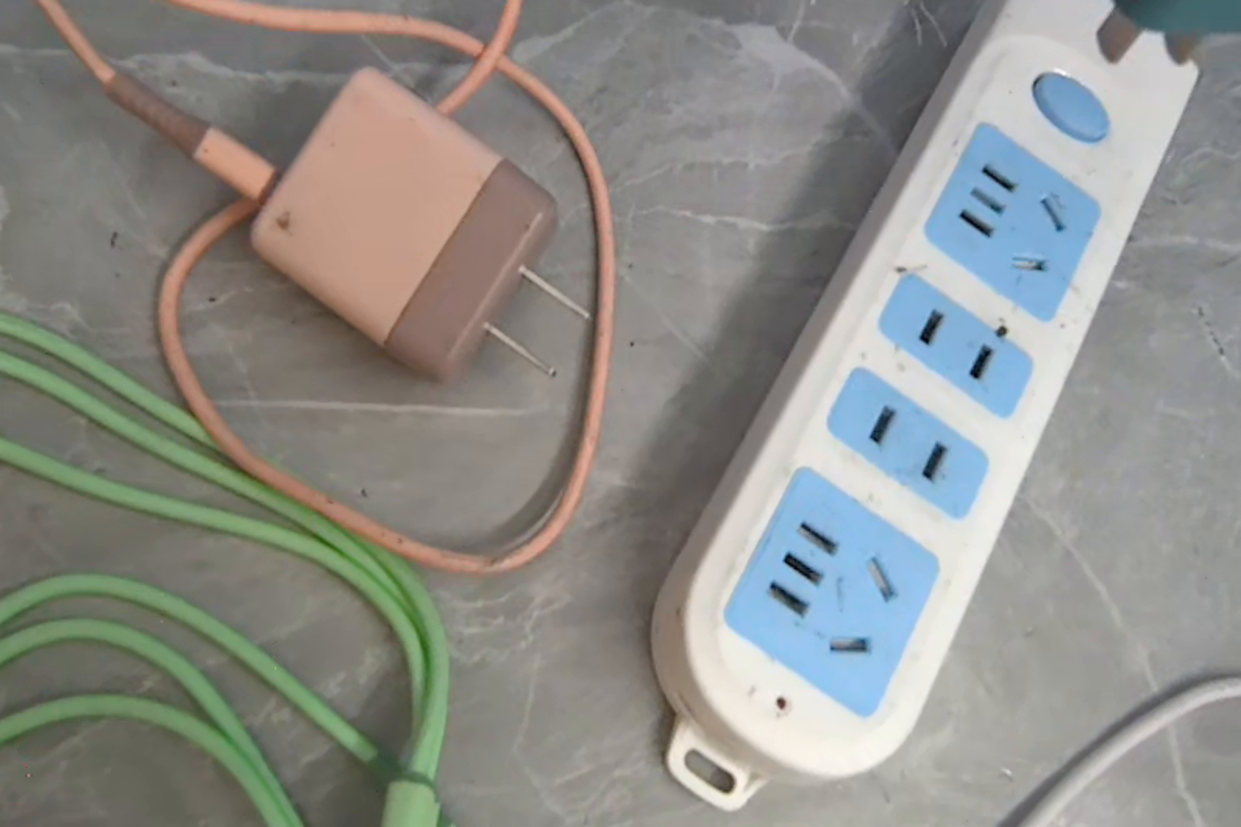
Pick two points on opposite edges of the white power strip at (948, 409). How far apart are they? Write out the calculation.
True span ≈ 5.4 cm
Edge pixels: (799, 340), (1034, 449)
Span in the image = sqrt((1034 - 799)^2 + (449 - 340)^2) = 259 px
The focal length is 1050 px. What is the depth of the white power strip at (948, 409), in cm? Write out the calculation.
Distance = focal length * true span / span in the image = 1050 * 5.4 / 259 = 21.9 cm
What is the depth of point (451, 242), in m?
0.200
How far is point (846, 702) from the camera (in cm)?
19.7
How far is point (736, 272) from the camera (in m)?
0.247
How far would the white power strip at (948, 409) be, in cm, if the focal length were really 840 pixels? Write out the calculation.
Distance = focal length * true span / span in the image = 840 * 5.4 / 259 = 17.5 cm
